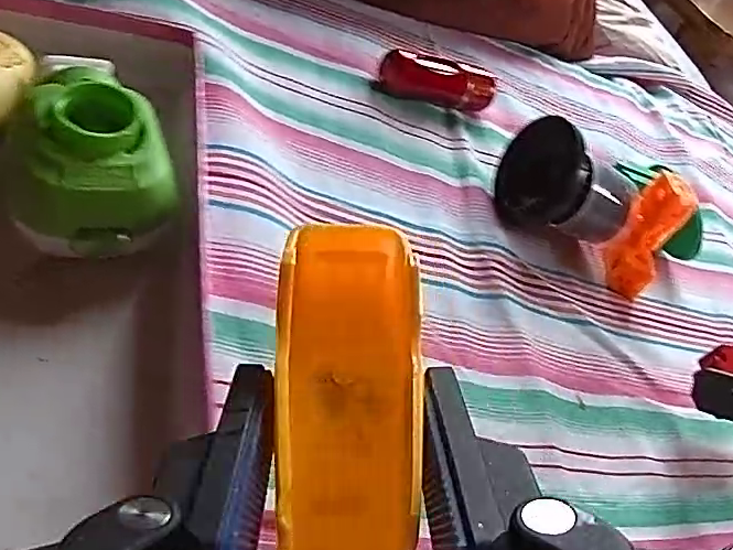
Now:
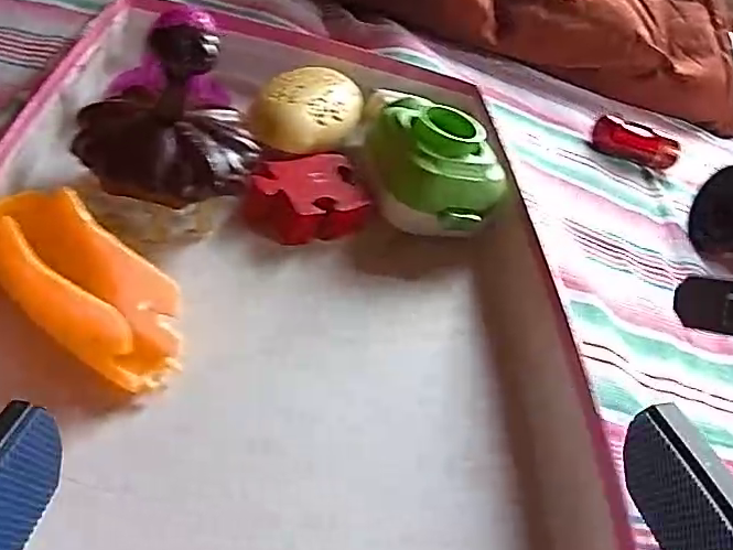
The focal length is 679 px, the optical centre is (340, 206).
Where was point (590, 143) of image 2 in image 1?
[376, 84]
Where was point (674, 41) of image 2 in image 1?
out of view
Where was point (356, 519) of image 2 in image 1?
out of view
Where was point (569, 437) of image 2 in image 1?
out of view
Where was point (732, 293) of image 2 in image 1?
moved
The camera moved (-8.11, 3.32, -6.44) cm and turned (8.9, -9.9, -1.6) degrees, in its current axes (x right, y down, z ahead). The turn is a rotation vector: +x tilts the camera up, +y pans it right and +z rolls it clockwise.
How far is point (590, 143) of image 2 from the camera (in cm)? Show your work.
Same point in image 1: (376, 84)
Lens distortion: too large to triangulate
Estimated depth ≈ 42.3 cm
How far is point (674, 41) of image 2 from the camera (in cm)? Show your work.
Same point in image 1: out of view, so can't triangulate
Estimated depth ≈ 55.0 cm
